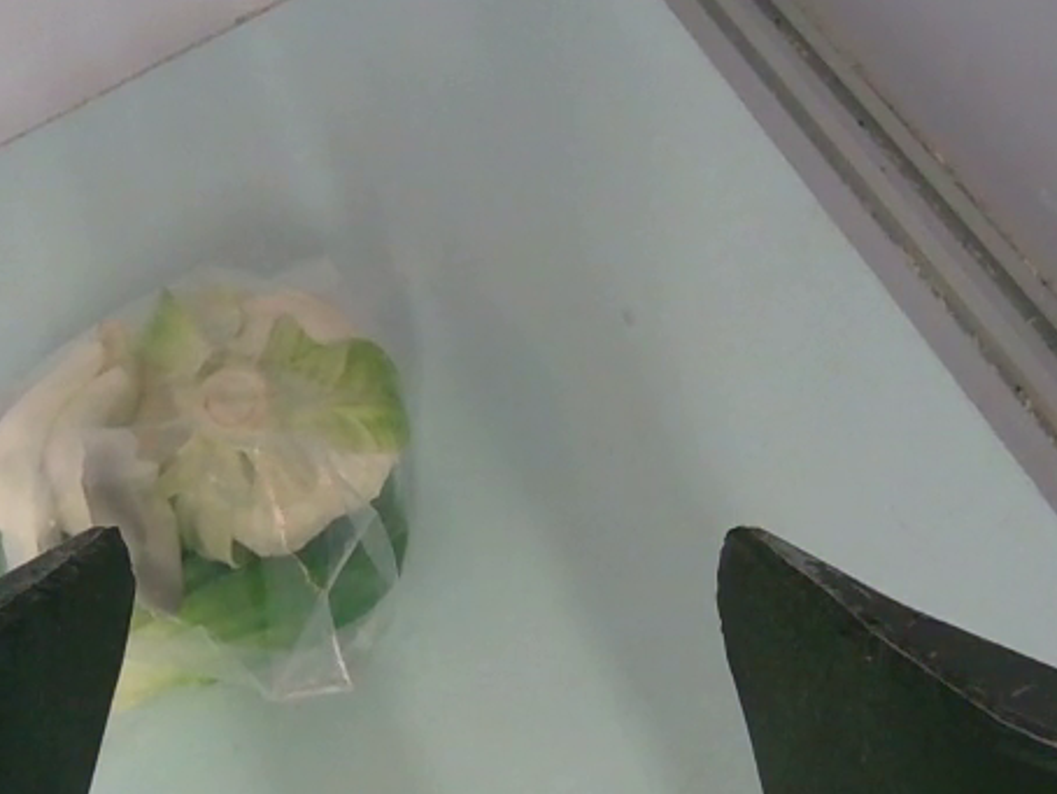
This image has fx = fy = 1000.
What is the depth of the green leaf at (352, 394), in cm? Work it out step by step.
Real size ≈ 5.7 cm
Endpoints: (267, 368), (403, 410)
Size in the image = √((403 − 267)² + (410 − 368)²) = 142 px
Distance from the camera = focal length × real size / size in the image = 1000 × 5.7 / 142 = 40.1 cm
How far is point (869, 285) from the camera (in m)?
0.441
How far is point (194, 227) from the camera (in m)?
0.573
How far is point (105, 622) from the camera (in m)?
0.139
